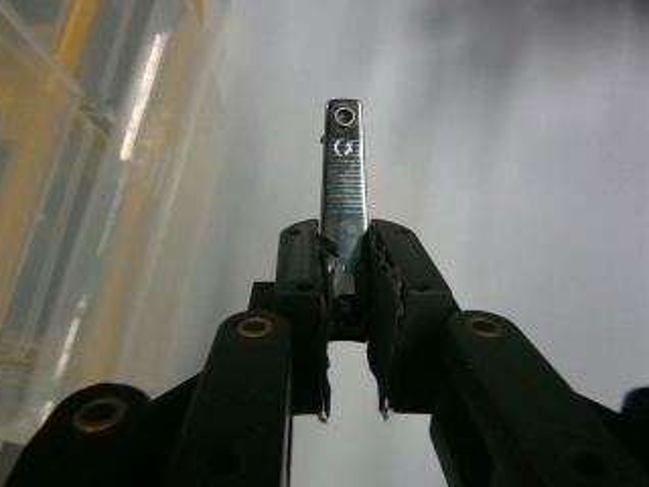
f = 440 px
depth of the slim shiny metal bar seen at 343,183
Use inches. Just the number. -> 4.6
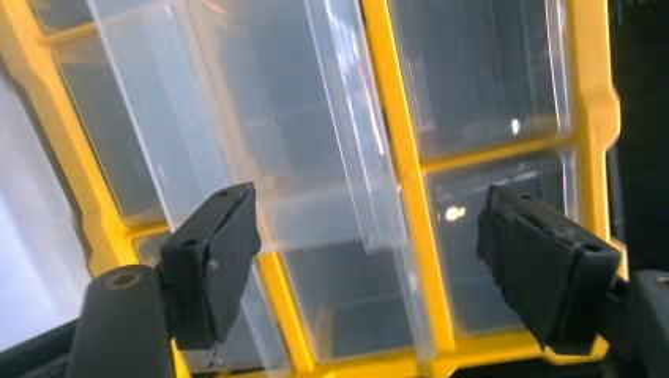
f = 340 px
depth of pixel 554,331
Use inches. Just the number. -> 3.0
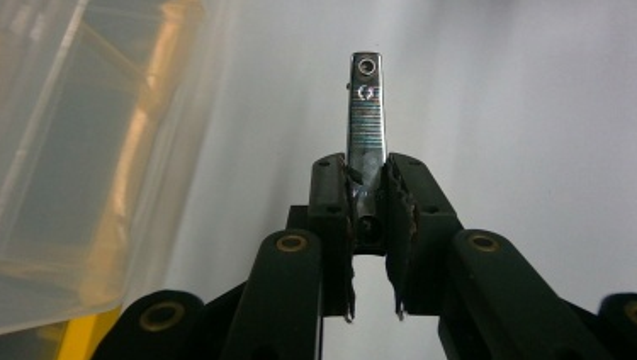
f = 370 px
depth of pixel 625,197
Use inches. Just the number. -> 8.8
